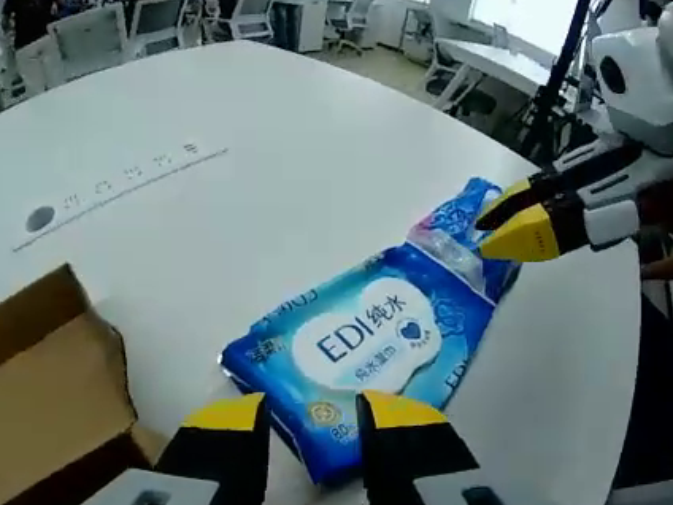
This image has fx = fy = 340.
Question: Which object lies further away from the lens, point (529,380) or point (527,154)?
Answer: point (527,154)

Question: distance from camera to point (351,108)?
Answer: 54.6 centimetres

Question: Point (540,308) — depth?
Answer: 29.6 centimetres

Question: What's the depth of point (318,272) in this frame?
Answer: 28.5 centimetres

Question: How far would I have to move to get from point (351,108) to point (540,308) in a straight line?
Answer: 43.6 centimetres

